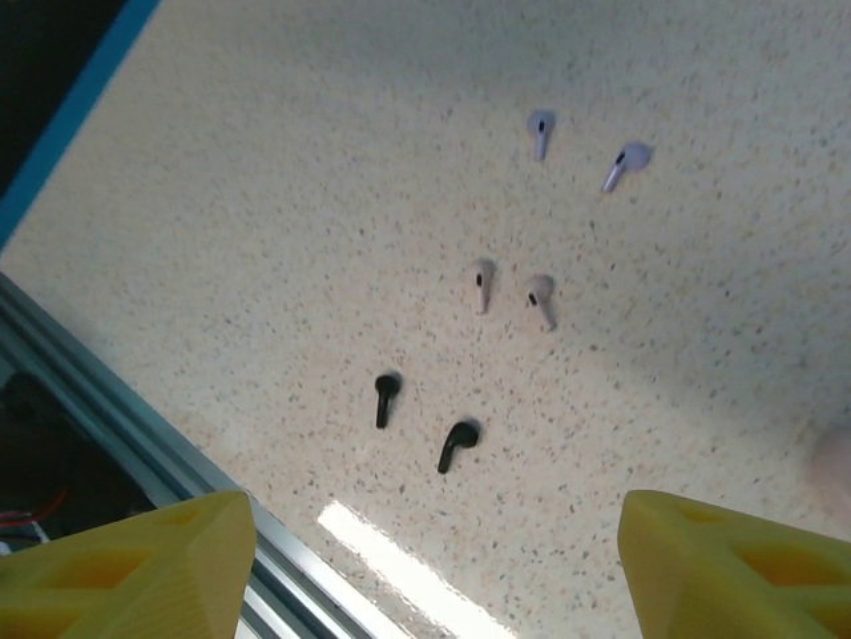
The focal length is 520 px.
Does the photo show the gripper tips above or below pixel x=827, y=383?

below

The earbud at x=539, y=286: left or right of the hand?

right

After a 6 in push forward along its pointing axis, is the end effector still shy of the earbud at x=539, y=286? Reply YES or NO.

YES

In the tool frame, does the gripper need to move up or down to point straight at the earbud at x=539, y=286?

down

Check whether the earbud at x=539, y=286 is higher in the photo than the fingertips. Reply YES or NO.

YES

